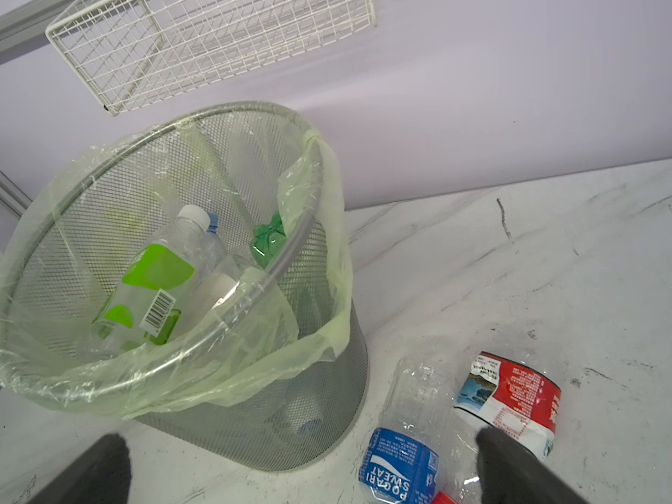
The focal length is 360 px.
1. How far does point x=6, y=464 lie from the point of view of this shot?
49 cm.
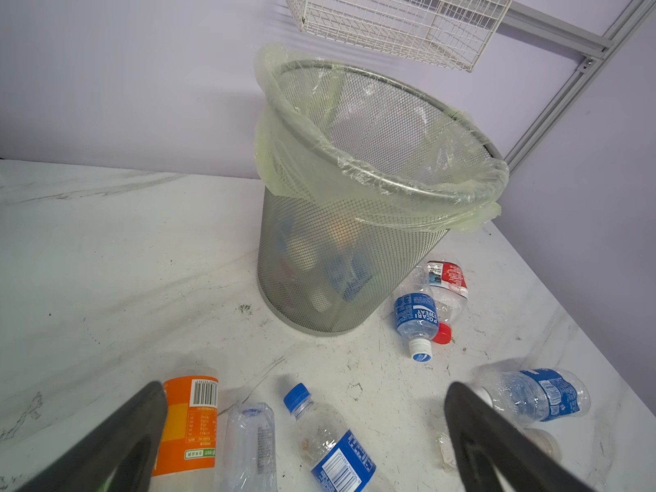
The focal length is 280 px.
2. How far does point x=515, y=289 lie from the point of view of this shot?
65 cm.
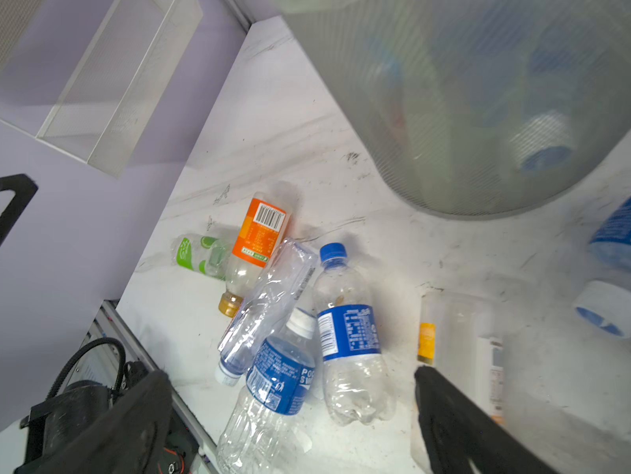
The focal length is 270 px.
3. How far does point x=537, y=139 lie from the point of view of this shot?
17 cm.
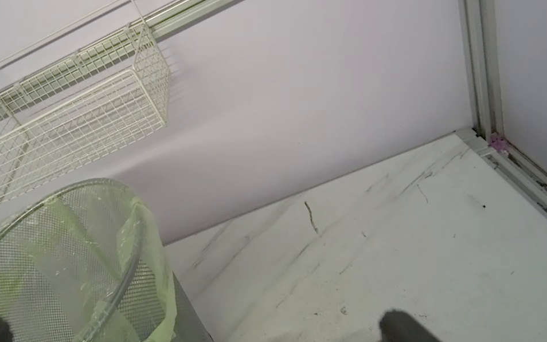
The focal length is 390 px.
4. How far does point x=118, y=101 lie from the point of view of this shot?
58 cm.
